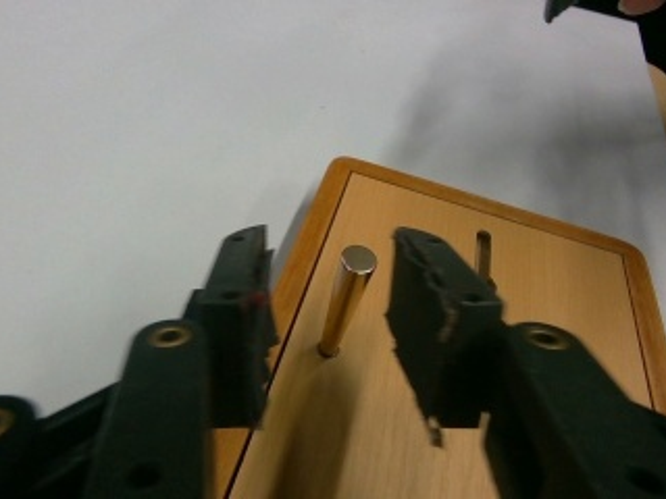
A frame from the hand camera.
[request] How far is the thin brass pin at (344, 302) from me, looking through this camera? (in cm) Digits only.
[reply] 9.2
[request] In terms of distance to the camera, which is greater: the spot at pixel (375, 460) or the spot at pixel (654, 231)?
[reply] spot at pixel (654, 231)
[request] If you measured from the camera, would the spot at pixel (69, 113) or the spot at pixel (17, 317) be closer?
[reply] spot at pixel (17, 317)
[request] Say whether the spot at pixel (635, 38) sits closer to the lens than the spot at pixel (498, 109) does.
[reply] no
[request] Depth reading at the spot at pixel (57, 53)? (in cm) Digits only.
[reply] 23.7
[request] Could you work out the distance between the thin brass pin at (344, 302) and the spot at pixel (654, 231)? (in cm) Digits only.
[reply] 19.3
[request] Any idea how far the spot at pixel (17, 317) is from the spot at pixel (635, 38)? (in cm) Digits only.
[reply] 44.0
[request] What's the distance between the spot at pixel (498, 109) and the spot at pixel (69, 113)? (in cm) Digits only.
[reply] 22.9
